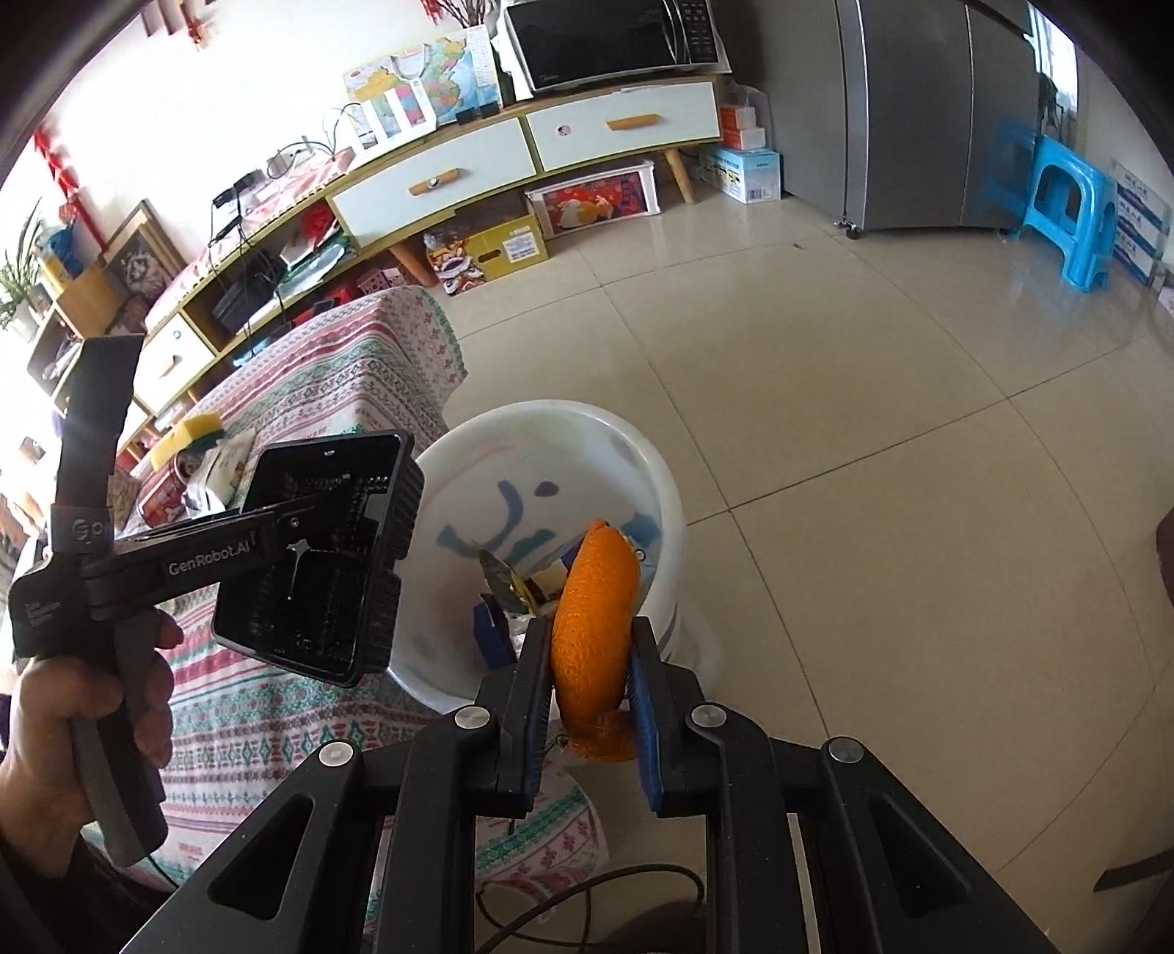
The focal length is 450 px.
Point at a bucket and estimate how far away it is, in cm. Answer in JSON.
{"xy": [661, 514], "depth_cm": 21.1}
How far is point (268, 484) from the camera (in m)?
0.21
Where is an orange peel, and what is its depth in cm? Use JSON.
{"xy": [595, 610], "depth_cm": 10.9}
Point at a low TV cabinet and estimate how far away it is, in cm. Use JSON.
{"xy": [514, 162], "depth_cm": 80.6}
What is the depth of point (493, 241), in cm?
90.3
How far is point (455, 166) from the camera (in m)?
0.78
